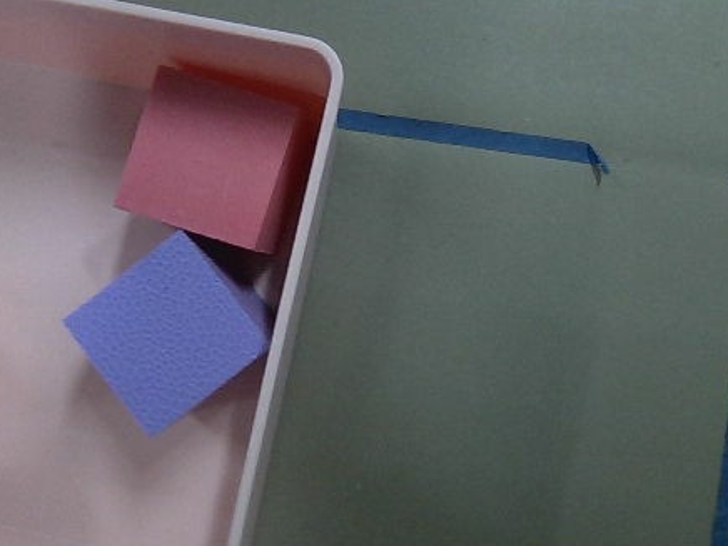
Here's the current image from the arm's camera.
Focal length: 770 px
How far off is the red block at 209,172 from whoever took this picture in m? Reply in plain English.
The camera is 0.31 meters from the red block at 209,172.

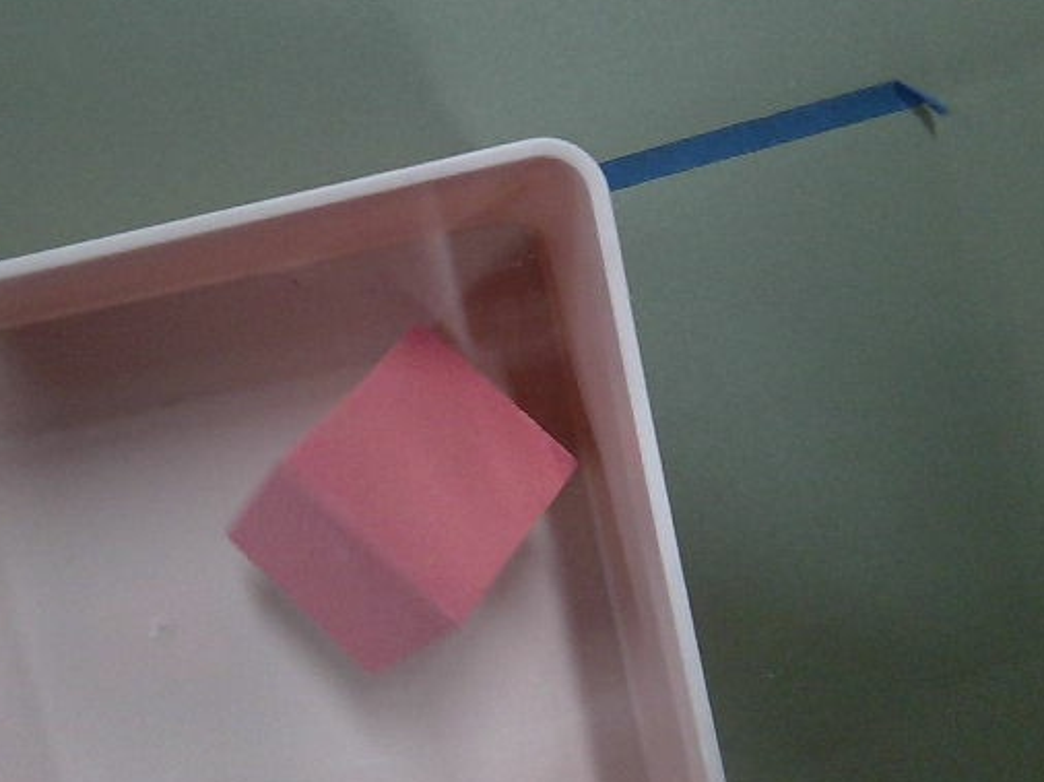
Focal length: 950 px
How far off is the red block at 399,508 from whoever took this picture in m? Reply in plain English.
The camera is 0.26 meters from the red block at 399,508.

